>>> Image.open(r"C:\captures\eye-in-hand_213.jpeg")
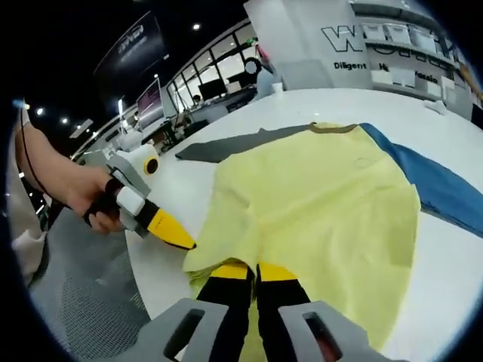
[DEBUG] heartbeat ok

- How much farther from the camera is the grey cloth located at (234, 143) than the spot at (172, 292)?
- 26.4 centimetres
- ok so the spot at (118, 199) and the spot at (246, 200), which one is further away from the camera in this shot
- the spot at (246, 200)
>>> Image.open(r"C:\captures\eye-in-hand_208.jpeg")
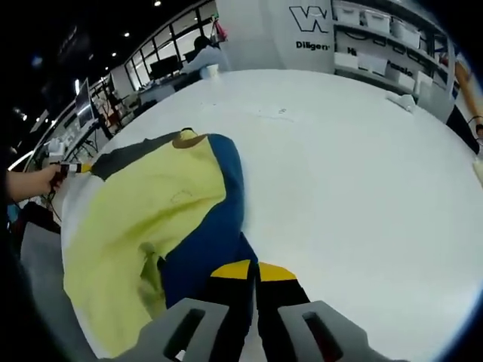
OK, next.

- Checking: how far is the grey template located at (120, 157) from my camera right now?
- 32.1 centimetres
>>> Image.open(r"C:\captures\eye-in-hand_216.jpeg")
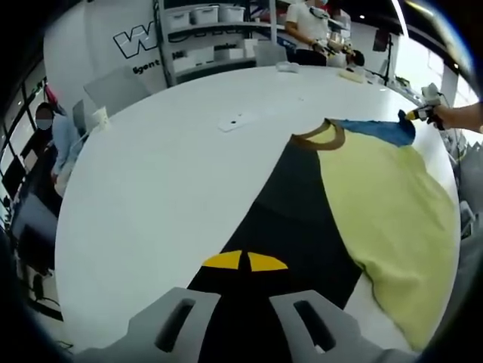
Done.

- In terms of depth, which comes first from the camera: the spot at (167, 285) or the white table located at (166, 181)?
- the spot at (167, 285)
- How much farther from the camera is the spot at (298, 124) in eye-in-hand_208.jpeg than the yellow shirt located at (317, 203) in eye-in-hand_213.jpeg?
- 10.0 centimetres
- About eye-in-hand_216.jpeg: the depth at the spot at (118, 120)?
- 46.9 centimetres
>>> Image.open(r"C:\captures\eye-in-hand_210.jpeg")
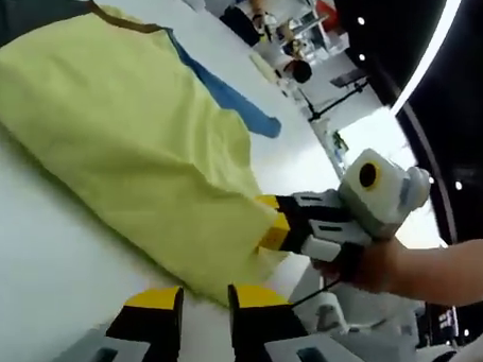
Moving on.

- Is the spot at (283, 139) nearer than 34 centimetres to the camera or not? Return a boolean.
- false
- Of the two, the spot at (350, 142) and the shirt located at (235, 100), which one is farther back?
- the spot at (350, 142)
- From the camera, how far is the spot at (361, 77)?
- 166.0 centimetres
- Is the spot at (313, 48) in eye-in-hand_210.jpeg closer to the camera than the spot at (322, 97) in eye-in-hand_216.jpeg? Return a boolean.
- false
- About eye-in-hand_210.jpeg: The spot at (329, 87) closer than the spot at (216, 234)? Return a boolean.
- false
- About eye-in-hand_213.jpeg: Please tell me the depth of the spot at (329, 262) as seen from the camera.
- 11.5 centimetres
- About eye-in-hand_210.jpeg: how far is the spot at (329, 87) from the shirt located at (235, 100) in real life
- 528.8 centimetres
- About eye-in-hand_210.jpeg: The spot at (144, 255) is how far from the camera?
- 13.5 centimetres
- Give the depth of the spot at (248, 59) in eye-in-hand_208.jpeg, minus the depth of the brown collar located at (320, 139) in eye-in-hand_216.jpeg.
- 62.1 centimetres
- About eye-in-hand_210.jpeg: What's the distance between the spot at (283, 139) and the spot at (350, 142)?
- 529.3 centimetres
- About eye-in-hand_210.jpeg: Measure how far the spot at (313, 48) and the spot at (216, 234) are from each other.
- 468.4 centimetres
